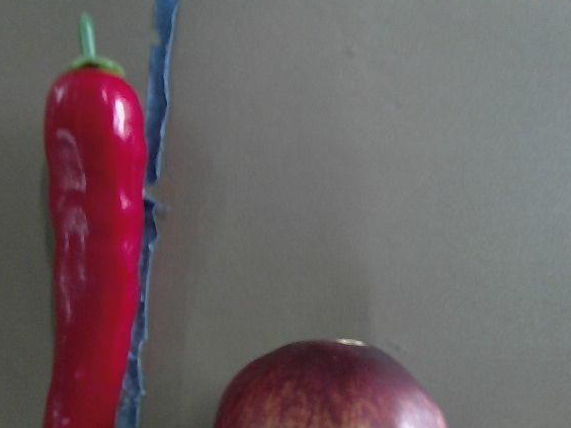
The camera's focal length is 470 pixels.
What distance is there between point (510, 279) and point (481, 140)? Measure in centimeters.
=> 6.4 centimeters.
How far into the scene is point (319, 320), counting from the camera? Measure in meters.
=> 0.199 meters.
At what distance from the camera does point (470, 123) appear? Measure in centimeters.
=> 21.1 centimeters.
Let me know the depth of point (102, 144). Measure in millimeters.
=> 163 millimeters.
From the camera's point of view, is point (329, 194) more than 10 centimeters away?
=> Yes.
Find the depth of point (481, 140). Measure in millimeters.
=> 211 millimeters.
